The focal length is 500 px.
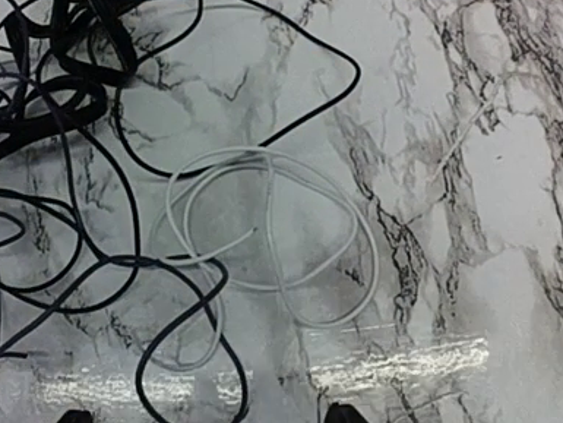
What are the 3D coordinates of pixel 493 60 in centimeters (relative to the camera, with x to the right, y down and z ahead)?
(9.5, -6.4, 20.3)

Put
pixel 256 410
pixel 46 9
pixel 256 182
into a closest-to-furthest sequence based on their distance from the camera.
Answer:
pixel 256 410
pixel 256 182
pixel 46 9

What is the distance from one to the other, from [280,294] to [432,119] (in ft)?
0.299

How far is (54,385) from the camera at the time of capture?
0.165 metres

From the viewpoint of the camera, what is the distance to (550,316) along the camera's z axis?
0.173m

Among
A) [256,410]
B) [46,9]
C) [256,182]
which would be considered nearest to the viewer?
[256,410]

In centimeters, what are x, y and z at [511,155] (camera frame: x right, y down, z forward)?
(9.4, -2.1, 19.0)

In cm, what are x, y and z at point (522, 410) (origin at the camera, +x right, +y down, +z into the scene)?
(9.1, 7.3, 16.4)

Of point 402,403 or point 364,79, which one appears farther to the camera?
point 364,79

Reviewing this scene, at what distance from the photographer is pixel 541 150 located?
191 mm

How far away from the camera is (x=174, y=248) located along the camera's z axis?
180 mm

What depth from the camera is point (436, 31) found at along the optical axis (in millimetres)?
206

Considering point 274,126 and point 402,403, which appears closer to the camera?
point 402,403

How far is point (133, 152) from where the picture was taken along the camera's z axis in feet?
0.625

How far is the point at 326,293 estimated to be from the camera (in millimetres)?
176

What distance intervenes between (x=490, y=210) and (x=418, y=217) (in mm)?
30

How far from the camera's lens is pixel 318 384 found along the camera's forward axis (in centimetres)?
16.8

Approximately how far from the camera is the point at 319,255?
0.180m

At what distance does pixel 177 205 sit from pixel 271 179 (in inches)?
1.42

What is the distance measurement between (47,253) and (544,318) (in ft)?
0.629

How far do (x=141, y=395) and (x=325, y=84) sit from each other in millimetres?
138

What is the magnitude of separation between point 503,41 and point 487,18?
0.045 feet

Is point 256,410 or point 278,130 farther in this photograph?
point 278,130
